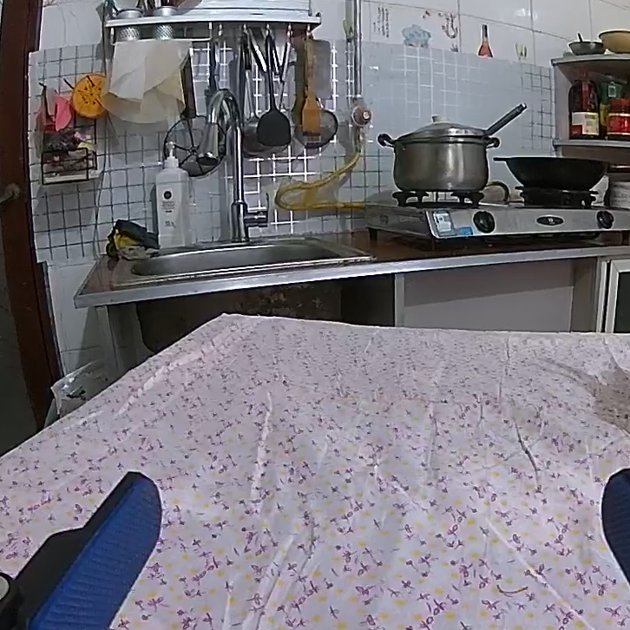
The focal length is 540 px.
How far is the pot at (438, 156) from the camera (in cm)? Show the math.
Real size ≈ 17.2 cm
Opposite edges: (452, 123), (462, 192)
Size in the image = √((462 − 452)² + (192 − 123)²) = 70 px
Distance = focal length × real size ÷ size in the image = 540 × 17.2 ÷ 70 = 132.7 cm
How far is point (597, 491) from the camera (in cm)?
28.7
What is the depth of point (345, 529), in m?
0.26
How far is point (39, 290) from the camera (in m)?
1.27
